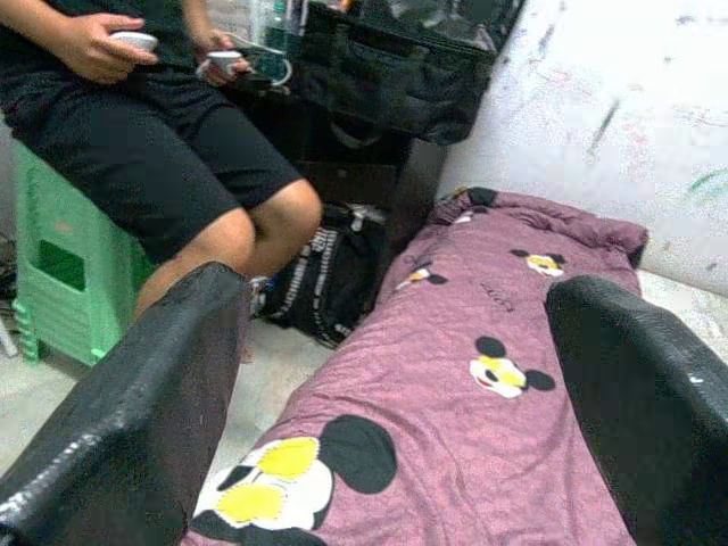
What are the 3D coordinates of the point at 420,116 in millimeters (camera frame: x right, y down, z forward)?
(126, -329, 1020)

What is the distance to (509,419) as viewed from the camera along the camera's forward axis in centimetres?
61.8

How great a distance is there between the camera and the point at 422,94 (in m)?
1.001

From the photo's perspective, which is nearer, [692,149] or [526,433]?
[526,433]

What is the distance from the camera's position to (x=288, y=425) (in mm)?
568

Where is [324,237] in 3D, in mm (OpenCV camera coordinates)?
(-103, -79, 1257)

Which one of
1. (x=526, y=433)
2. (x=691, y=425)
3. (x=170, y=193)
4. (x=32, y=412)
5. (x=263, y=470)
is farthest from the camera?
(x=32, y=412)

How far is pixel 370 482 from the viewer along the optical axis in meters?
0.492

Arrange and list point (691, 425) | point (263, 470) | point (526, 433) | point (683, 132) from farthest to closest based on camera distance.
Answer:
point (683, 132), point (526, 433), point (263, 470), point (691, 425)

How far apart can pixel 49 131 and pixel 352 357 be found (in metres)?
0.588

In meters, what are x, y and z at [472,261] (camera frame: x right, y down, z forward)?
(0.243, -0.012, 1.030)

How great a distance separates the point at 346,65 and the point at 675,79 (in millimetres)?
809

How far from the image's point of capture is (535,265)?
3.500ft

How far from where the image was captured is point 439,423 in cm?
58.3

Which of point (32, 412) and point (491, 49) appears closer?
point (32, 412)

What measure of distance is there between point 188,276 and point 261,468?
0.465m

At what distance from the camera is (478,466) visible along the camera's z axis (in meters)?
0.539

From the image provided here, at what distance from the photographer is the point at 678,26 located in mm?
1103

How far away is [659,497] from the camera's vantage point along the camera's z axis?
0.068 m

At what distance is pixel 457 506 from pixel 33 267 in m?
0.930

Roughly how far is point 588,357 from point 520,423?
1.910 ft

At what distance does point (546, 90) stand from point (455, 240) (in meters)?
0.513

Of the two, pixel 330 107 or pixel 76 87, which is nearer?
pixel 76 87
